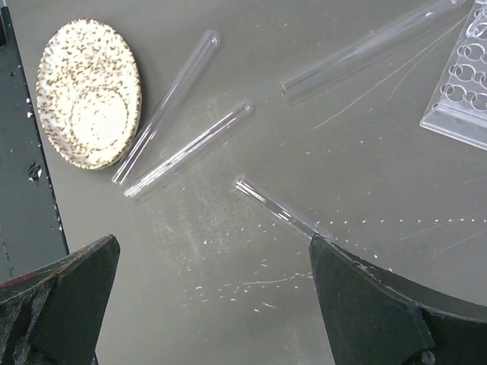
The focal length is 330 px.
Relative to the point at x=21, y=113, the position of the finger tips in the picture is lower.
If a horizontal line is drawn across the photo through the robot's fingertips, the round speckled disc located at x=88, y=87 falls above it.
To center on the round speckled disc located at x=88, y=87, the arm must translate left.
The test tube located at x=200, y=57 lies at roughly 32.8 centimetres from the camera.
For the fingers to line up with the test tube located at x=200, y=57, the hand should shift 1.7 centimetres to the left.
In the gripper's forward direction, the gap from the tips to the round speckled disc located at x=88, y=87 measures 22.9 centimetres.
